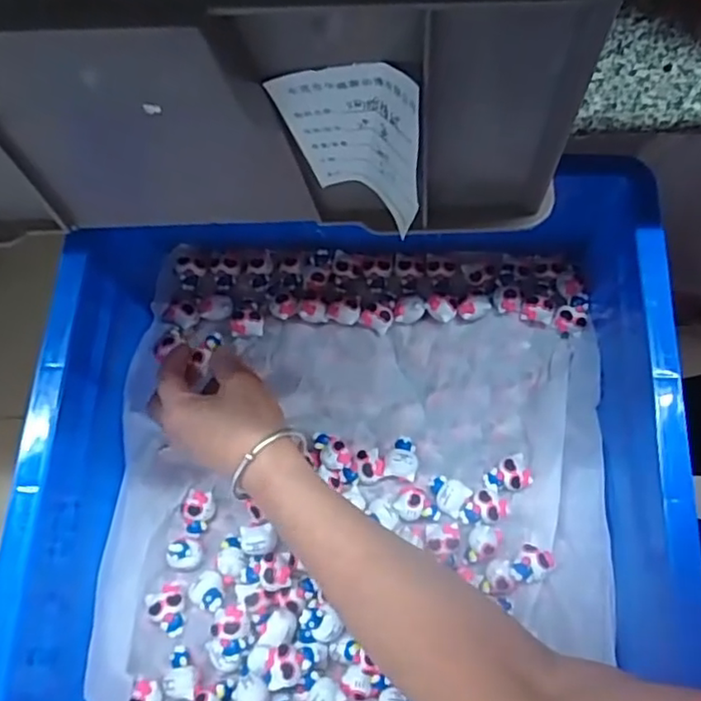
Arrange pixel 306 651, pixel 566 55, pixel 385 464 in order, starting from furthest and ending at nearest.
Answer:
pixel 385 464
pixel 306 651
pixel 566 55

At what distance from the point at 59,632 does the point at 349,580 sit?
25.6cm

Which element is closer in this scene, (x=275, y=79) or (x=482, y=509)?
(x=275, y=79)

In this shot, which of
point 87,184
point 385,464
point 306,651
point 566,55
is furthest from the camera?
point 385,464

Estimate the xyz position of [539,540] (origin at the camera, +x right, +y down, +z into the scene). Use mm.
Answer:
(144, 144, 471)

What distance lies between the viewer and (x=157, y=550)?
19.20 inches

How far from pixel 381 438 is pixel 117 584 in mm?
214

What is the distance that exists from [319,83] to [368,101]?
0.062 feet

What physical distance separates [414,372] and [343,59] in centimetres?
34.0

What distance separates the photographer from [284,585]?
46.4cm

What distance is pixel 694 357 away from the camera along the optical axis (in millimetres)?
1012

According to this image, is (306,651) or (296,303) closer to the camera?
(306,651)

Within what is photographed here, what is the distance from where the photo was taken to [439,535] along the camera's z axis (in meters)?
0.469

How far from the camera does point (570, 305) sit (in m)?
0.509

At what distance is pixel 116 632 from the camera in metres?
0.454

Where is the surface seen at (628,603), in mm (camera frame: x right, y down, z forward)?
(202, 184, 445)

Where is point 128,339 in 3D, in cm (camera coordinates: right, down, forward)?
(-17.1, -0.8, 51.1)

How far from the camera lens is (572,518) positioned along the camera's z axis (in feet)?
1.538

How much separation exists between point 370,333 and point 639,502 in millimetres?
250

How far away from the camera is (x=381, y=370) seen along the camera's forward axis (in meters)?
0.517

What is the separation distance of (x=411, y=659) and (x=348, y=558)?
0.218 feet

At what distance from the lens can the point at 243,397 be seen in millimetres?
426

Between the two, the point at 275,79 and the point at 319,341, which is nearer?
the point at 275,79
